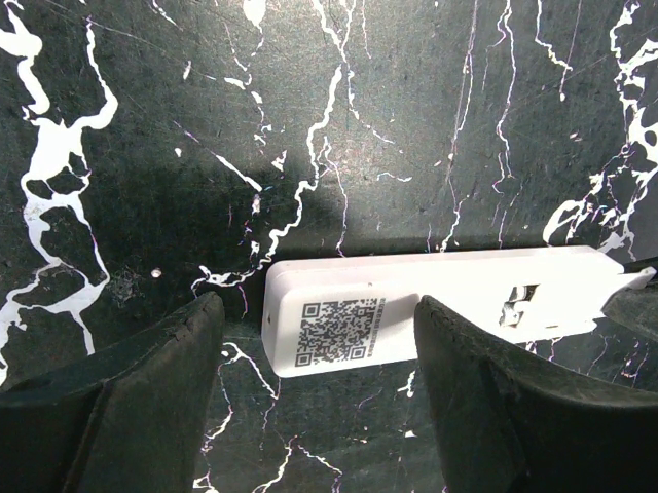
Q1. So how far away from us is the spot at pixel <548, 146> in this picture, in cm? Roughly is fine. Number only.
A1. 17

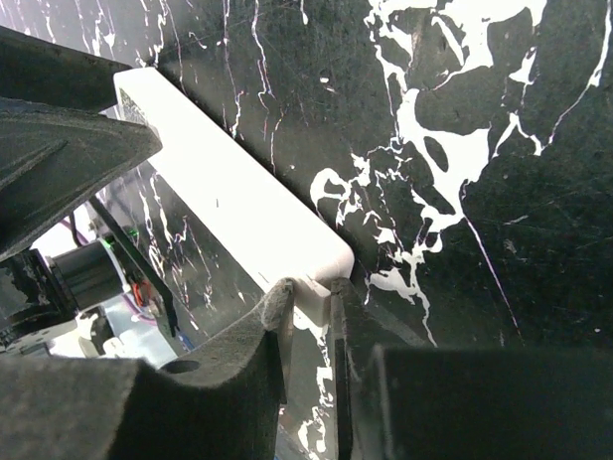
Q2. So how far away from us is the spot at pixel <58, 63> in this picture, in cm? Roughly is fine. Number only.
A2. 22

